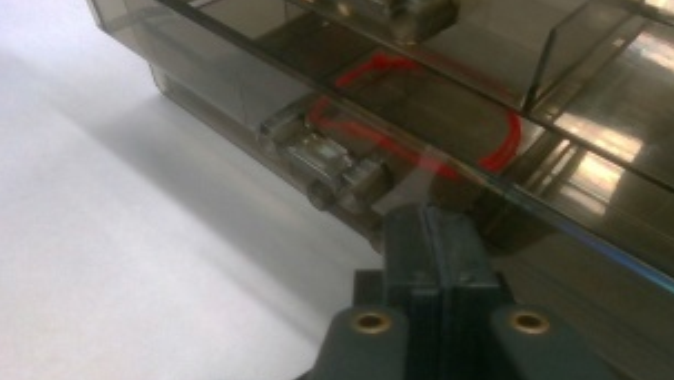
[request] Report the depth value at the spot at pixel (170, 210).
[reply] That's 0.175 metres.
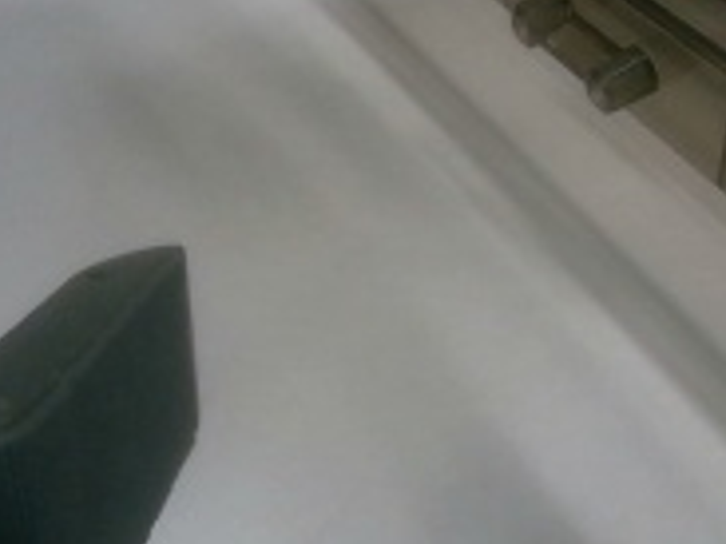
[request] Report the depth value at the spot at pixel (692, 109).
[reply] That's 0.156 metres.
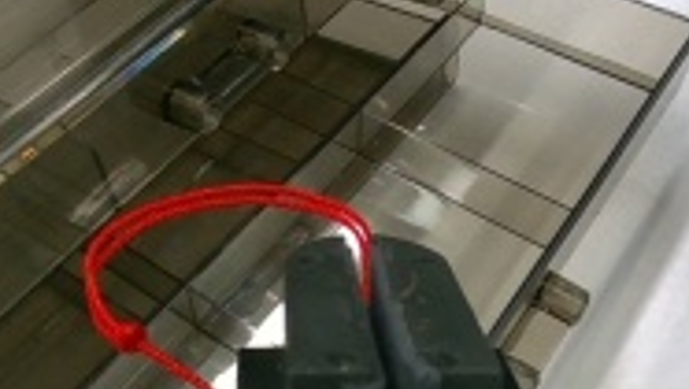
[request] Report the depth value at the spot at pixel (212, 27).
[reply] That's 0.181 metres.
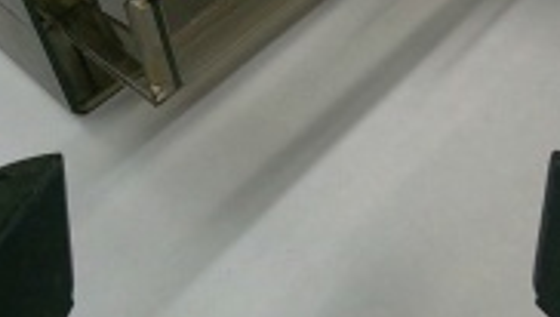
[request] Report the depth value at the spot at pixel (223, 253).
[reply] That's 0.173 metres.
